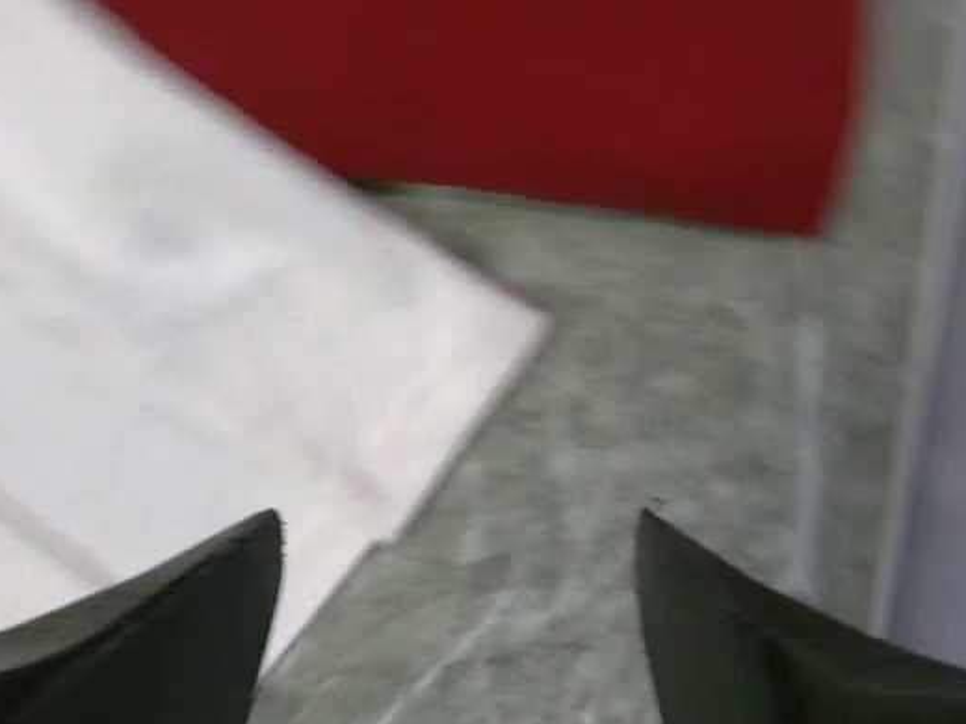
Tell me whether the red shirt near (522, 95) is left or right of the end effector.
right
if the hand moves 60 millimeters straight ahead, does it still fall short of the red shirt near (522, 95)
yep
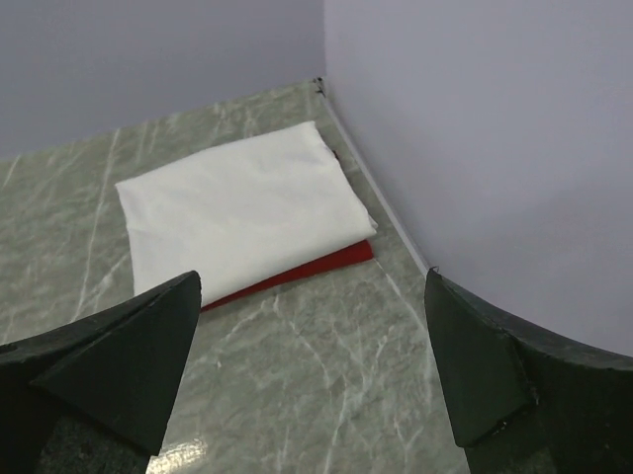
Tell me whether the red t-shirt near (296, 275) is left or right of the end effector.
left
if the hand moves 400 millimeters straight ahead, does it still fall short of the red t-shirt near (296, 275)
nope
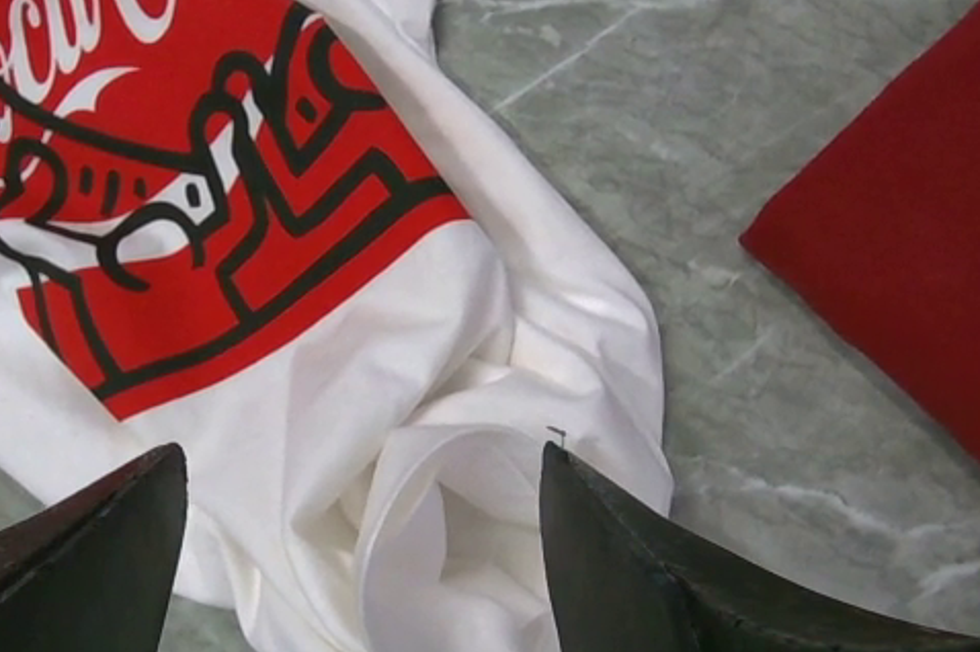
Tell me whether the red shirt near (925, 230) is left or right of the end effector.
right
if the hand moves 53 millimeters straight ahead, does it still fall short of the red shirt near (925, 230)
yep
